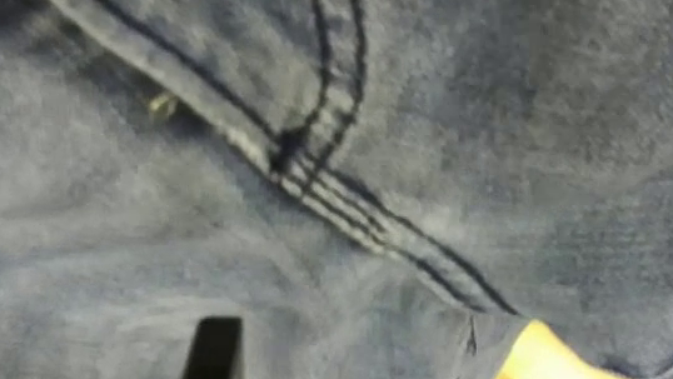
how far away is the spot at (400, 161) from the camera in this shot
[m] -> Around 0.170 m.
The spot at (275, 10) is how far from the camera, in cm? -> The camera is 16.7 cm from the spot at (275, 10).
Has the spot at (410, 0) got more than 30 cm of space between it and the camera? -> No
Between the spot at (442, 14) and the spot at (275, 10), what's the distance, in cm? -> Roughly 3.0 cm.
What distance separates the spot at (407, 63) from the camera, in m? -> About 0.166 m.
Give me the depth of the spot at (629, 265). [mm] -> Looks like 181 mm.
